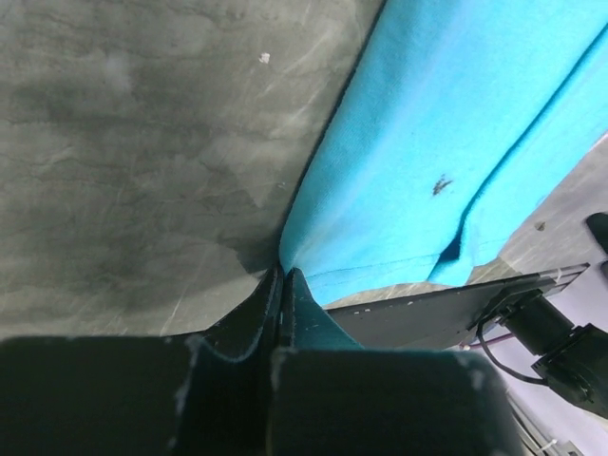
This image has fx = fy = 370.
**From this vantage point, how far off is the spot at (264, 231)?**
5.4 in.

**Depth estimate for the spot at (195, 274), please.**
5.3 in.

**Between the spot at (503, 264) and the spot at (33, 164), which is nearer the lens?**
The spot at (33, 164).

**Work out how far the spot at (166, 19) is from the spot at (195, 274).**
3.3 in.

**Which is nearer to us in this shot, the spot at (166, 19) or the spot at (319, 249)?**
The spot at (166, 19).

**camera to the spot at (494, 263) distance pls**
13.0 in.

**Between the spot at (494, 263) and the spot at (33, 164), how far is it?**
13.5 in.

